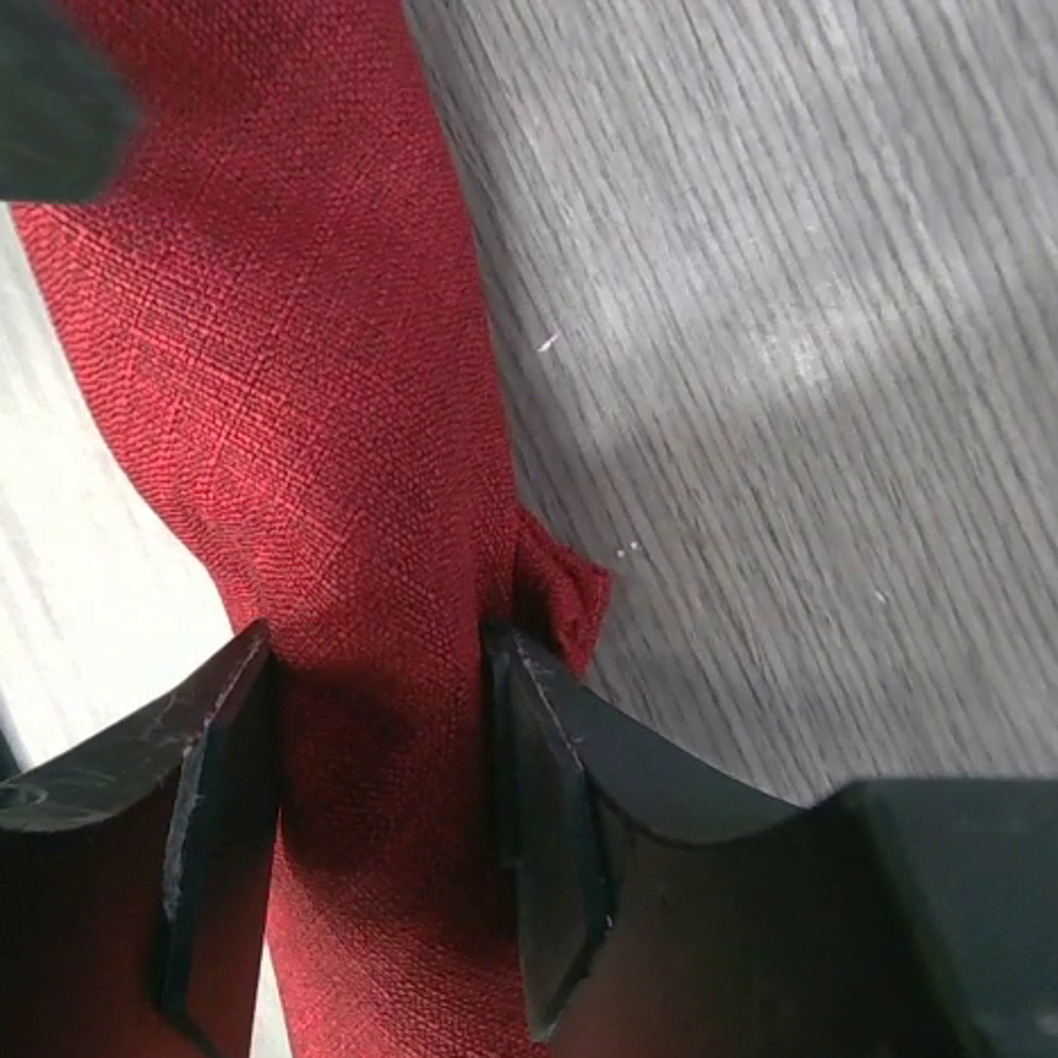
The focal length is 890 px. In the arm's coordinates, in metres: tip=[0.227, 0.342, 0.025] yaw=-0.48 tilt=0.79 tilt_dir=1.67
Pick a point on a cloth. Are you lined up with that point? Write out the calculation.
Cloth: pixel (266, 306)
Where the gripper would land, going straight down: (427, 628)
Error right in the picture ≈ -0.001 m
Error up in the picture ≈ 0.055 m
Picture right, in the arm's axes = (cos(yaw), sin(yaw)) = (cos(-0.48), sin(-0.48)) = (0.887, -0.462)
Picture up, in the arm's axes = (-sin(yaw), cos(yaw)) = (0.462, 0.887)
Move = error right × picture right + error up × picture up = -0.001 × (0.887, -0.462) + 0.055 × (0.462, 0.887) = (0.025, 0.049) m
Goal = tip + move = (0.227, 0.342) + (0.025, 0.049) = (0.252, 0.391) m
Distance to move = √(0.025² + 0.049²) = 0.055 m
Lined up (within 0.02 m)? 0.055 ≥ 0.02, so no
